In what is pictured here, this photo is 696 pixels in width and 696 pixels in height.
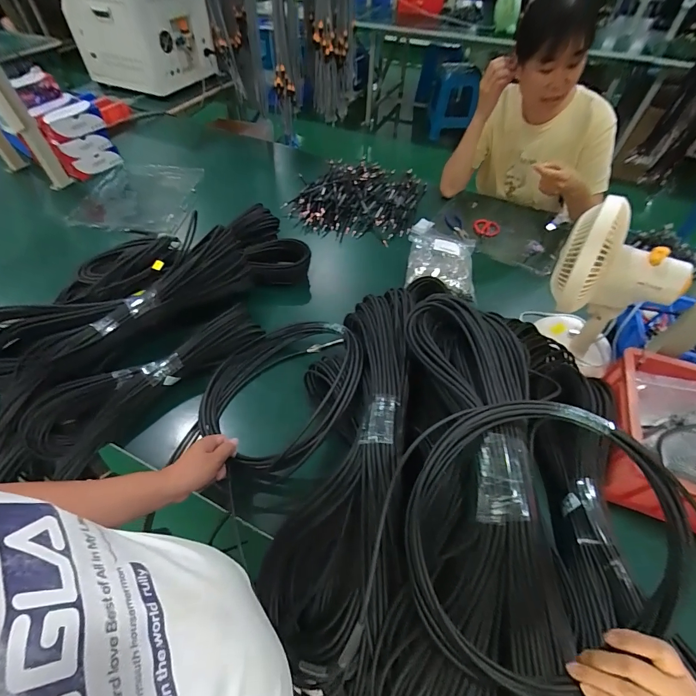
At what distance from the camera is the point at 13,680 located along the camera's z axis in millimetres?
168

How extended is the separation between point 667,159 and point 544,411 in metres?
1.62

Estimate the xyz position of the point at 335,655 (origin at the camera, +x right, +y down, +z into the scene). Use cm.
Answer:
(-1.6, 36.7, 43.8)

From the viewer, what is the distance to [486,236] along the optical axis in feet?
3.56

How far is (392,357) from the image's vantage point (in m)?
0.61

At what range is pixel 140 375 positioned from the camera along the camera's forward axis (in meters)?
0.68

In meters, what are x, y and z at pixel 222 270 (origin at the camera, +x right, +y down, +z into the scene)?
(-0.281, -0.173, 0.799)

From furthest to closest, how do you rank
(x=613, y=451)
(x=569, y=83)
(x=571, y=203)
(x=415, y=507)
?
(x=571, y=203)
(x=569, y=83)
(x=613, y=451)
(x=415, y=507)

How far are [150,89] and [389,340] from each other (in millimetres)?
2016

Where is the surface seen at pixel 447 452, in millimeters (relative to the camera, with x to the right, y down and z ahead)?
(119, 126, 448)

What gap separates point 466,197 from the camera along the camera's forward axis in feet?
3.89

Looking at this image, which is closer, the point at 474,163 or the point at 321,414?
the point at 321,414

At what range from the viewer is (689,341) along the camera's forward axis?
65.8 cm

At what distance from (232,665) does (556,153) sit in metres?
1.34

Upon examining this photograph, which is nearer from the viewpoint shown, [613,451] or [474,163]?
[613,451]

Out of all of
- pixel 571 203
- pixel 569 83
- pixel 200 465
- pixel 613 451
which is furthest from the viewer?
pixel 571 203

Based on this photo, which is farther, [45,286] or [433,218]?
[45,286]

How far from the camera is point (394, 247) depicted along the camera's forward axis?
1.07 metres

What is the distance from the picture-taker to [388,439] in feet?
1.64

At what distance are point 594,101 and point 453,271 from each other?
0.59 m

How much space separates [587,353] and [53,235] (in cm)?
170.0

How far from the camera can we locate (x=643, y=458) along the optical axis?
380 mm

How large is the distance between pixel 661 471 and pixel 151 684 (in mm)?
458
